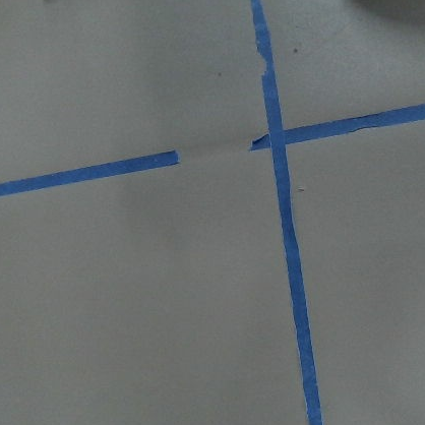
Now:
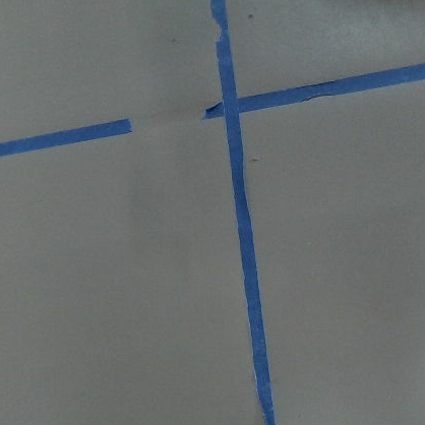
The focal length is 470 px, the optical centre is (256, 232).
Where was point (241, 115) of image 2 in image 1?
[287, 146]
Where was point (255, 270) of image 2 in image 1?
[304, 298]
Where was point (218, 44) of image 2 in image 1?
[263, 77]
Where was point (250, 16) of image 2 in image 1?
[295, 51]
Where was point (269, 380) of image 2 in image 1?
[319, 406]
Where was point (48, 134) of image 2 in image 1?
[96, 166]
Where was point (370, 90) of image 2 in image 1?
[415, 122]
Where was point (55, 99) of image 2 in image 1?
[102, 131]
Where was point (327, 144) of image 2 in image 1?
[374, 175]
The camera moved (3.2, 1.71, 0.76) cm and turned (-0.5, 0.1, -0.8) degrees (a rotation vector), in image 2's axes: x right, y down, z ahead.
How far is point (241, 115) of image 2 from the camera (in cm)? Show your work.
In image 1: (287, 146)
Lens distortion: small
With the camera's turn undone = (287, 146) rotated by (0.5, -0.1, 0.8) degrees = (287, 142)
Disparity in x = 287 - 241 = 46 px
Pixels from centre = 287 - 256 = 31 px
Depth = (focal length * move right - pixels from centre * move ahead) / disparity = (470 * 3.2 - 31 * 0.76) / 46 = (1504 - 23.56) / 46 = 1480.44 / 46 = 32.2 cm
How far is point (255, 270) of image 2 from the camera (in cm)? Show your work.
In image 1: (304, 298)
Lens distortion: small
With the camera's turn undone = (304, 298) rotated by (0.5, -0.1, 0.8) degrees = (302, 294)
Disparity in x = 302 - 255 = 47 px
Pixels from centre = 302 - 256 = 46 px
Depth = (focal length * move right - pixels from centre * move ahead) / disparity = (470 * 3.2 - 46 * 0.76) / 47 = (1504 - 34.96) / 47 = 1469.04 / 47 = 31.3 cm
